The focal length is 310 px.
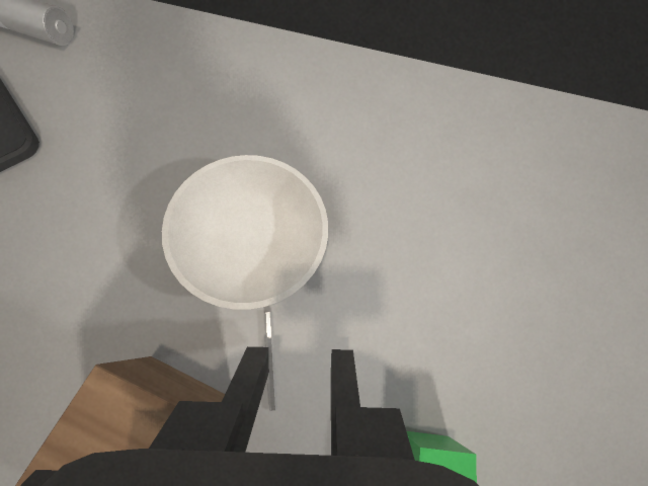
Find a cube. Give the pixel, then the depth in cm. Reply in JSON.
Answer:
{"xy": [118, 411], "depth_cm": 10.6}

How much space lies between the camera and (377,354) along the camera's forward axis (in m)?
0.164

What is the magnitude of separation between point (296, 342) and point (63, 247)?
0.134 m

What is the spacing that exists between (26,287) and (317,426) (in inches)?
6.40

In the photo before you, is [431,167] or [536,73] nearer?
[431,167]

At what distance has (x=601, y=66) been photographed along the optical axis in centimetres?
125.2

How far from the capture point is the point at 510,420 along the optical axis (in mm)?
161

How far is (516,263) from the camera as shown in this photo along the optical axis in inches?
7.35

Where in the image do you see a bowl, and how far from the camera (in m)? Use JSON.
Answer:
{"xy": [245, 232], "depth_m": 0.172}

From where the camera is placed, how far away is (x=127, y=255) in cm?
16.6

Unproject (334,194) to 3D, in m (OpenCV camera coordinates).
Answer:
(0.006, -0.029, 0.188)

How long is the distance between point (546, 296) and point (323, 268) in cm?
13.3

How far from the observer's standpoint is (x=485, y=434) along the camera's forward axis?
0.158 meters

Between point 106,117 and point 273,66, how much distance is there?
0.110 m

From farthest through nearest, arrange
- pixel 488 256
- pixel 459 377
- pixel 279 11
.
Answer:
1. pixel 279 11
2. pixel 488 256
3. pixel 459 377

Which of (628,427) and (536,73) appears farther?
(536,73)

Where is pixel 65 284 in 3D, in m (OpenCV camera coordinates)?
(-0.133, 0.021, 0.159)

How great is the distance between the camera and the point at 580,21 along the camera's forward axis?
1.316 metres

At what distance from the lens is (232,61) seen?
0.209 m
